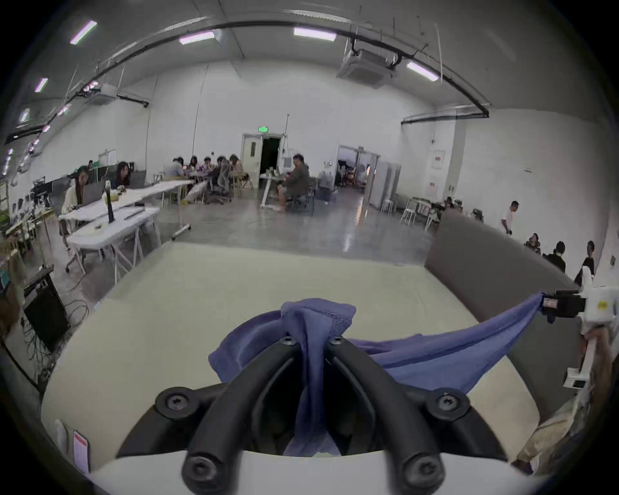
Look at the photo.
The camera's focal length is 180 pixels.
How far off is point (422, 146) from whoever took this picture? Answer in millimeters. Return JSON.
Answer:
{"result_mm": 6283}
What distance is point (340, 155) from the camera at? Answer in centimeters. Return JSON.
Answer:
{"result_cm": 658.7}
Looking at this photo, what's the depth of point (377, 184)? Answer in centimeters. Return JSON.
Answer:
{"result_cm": 643.5}
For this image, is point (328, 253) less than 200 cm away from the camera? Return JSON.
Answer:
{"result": false}
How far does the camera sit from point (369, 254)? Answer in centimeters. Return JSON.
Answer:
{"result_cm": 274.2}
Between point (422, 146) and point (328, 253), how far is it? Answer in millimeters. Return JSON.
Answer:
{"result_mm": 7509}
